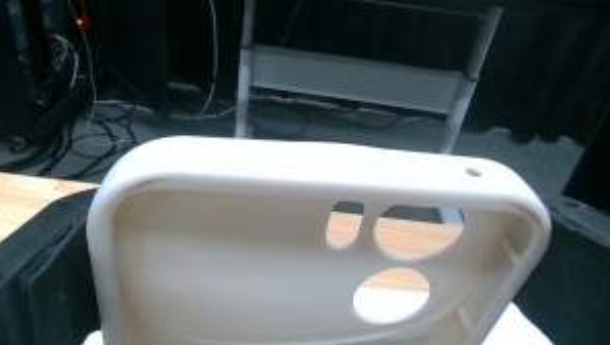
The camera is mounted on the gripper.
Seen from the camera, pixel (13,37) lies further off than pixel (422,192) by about 1.2 meters.
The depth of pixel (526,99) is 1.9 meters.
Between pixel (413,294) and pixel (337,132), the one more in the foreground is pixel (413,294).
